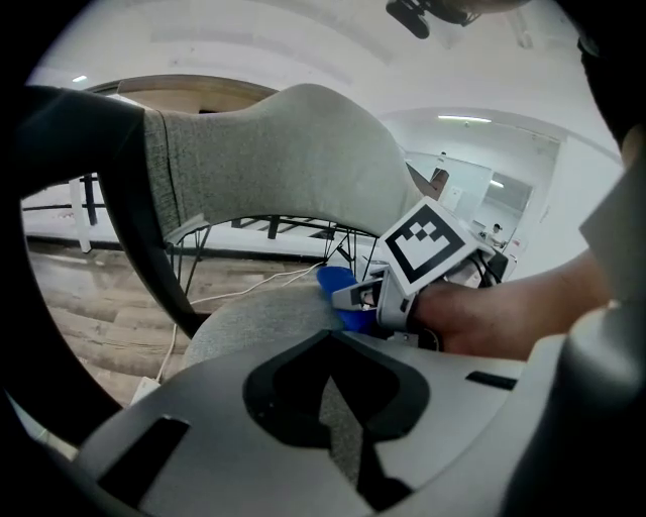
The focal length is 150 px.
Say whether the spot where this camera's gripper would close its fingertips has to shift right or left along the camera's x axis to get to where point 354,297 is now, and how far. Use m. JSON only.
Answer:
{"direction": "right", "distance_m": 0.028}

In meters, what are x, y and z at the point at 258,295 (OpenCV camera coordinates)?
(-0.095, 0.056, 0.208)

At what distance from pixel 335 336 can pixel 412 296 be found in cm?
6.7

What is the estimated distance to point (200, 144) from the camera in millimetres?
95

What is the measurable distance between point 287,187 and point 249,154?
83mm

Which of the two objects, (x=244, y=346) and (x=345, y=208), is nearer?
(x=244, y=346)

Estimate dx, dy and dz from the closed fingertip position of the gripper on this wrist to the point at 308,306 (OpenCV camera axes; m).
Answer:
(-0.032, 0.020, 0.108)

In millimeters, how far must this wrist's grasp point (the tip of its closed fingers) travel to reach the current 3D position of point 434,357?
71

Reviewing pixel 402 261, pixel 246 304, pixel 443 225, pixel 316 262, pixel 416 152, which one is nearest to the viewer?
pixel 443 225

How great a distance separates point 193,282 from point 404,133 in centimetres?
494.6

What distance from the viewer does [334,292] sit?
8.44 inches

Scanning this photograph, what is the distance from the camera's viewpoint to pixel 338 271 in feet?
0.849

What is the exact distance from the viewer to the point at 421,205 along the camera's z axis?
0.387ft

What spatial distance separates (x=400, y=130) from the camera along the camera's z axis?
297.1 centimetres

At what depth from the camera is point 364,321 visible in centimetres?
18.2

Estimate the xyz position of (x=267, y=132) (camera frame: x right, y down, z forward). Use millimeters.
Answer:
(-77, -171, 168)

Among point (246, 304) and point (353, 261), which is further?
point (353, 261)

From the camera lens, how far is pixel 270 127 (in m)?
0.166

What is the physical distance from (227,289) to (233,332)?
0.689m

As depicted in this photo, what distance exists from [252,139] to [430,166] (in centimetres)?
434.5

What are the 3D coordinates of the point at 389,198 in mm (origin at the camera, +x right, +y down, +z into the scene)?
(145, -132, 315)

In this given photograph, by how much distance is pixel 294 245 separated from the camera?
111.3 cm

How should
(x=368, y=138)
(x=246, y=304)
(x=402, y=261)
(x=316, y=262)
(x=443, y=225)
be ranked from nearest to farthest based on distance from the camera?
(x=443, y=225) → (x=402, y=261) → (x=246, y=304) → (x=368, y=138) → (x=316, y=262)

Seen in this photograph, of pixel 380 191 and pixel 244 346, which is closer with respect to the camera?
pixel 244 346

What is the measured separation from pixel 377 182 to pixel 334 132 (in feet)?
0.441

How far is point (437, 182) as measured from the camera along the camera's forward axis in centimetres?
141.8

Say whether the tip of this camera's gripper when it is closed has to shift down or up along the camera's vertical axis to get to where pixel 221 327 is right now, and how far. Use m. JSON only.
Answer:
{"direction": "down", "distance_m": 0.026}
